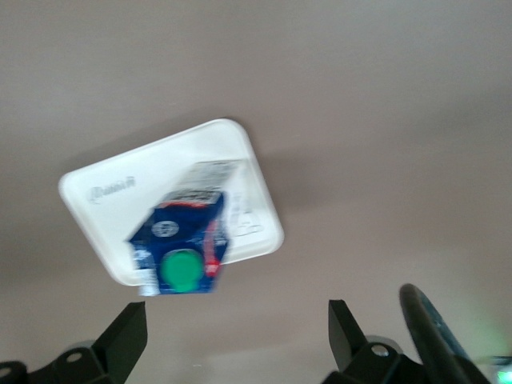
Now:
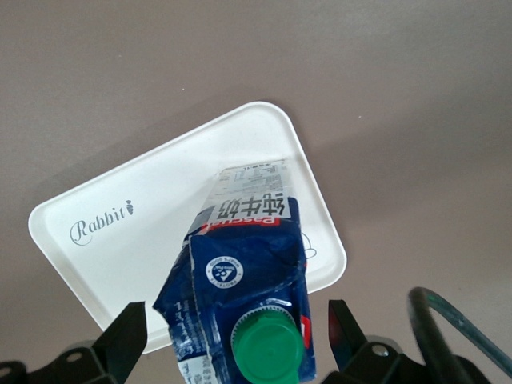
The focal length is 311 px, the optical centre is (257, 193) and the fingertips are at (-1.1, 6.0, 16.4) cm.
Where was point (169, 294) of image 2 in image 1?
[137, 236]
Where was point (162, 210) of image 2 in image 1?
[153, 186]
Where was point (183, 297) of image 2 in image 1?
[145, 237]
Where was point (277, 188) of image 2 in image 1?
[220, 183]
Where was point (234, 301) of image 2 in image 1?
[167, 244]
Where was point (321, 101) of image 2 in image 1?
[270, 121]
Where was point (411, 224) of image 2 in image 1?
[335, 215]
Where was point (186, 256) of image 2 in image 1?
[150, 218]
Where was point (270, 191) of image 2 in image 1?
[214, 185]
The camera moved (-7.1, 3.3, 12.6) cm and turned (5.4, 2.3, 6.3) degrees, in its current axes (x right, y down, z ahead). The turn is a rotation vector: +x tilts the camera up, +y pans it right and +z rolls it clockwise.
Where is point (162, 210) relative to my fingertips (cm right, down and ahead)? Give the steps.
In image 1: (153, 186)
Lens distortion: small
With the camera's turn undone = (153, 186) rotated by (-5.4, -2.3, -6.3) degrees = (140, 228)
Parallax in x = 140 − 162 = -22 px
Pixels from centre = 140 − 257 = -117 px
Depth = (focal length × move right − pixels from centre × move ahead) ÷ parallax = (311 × (-7.1) − (-117) × 12.6) ÷ (-22) = (-2208.1 − (-1474.2)) ÷ (-22) = -733.9 ÷ (-22) = 33.4 cm
Right of the camera = (x − centre x) × depth ÷ focal length = (162 − 257) × 33.4 ÷ 311 = -10.2 cm
Down from the camera = (y − centre y) × depth ÷ focal length = (210 − 193) × 33.4 ÷ 311 = 1.8 cm
From the fingertips = (right, down, depth) − fingertips = (-10.2, 1.8, 33.4) − (-1.1, 6.0, 16.4) = (-9.1, -4.2, 17.0) cm
Is that point where the fingertips would close? no
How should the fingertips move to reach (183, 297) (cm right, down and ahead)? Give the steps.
In image 1: (145, 237)
Lens distortion: small
With the camera's turn undone = (145, 237) rotated by (-5.4, -2.3, -6.3) degrees = (136, 282)
Parallax in x = 136 − 183 = -47 px
Pixels from centre = 136 − 257 = -121 px
Depth = (focal length × move right − pixels from centre × move ahead) ÷ parallax = (311 × (-7.1) − (-121) × 12.6) ÷ (-47) = (-2208.1 − (-1524.6)) ÷ (-47) = -683.5 ÷ (-47) = 14.5 cm
Right of the camera = (x − centre x) × depth ÷ focal length = (183 − 257) × 14.5 ÷ 311 = -3.5 cm
Down from the camera = (y − centre y) × depth ÷ focal length = (297 − 193) × 14.5 ÷ 311 = 4.8 cm
From the fingertips = (right, down, depth) − fingertips = (-3.5, 4.8, 14.5) − (-1.1, 6.0, 16.4) = (-2.4, -1.2, -1.9) cm
Is that point where the fingertips would close? maybe
